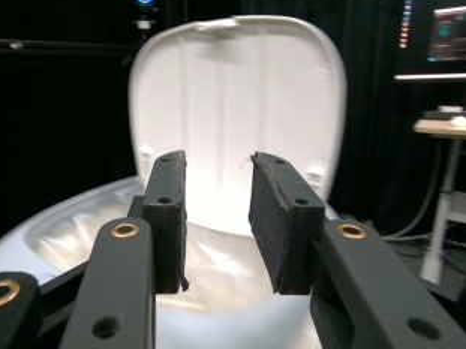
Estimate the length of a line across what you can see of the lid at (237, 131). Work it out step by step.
Actual span ≈ 15.4 cm
Opposite edges: (237, 17), (237, 232)
Span in the image = 232 − 17 = 215 px
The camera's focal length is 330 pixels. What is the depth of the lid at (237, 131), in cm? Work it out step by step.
Depth = focal length × actual span / span in the image = 330 × 15.4 / 215 = 23.6 cm
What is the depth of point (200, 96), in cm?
24.8
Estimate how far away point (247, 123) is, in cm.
23.0
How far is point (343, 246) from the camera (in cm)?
6.7
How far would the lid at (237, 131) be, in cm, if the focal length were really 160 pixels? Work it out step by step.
Depth = focal length × actual span / span in the image = 160 × 15.4 / 215 = 11.5 cm
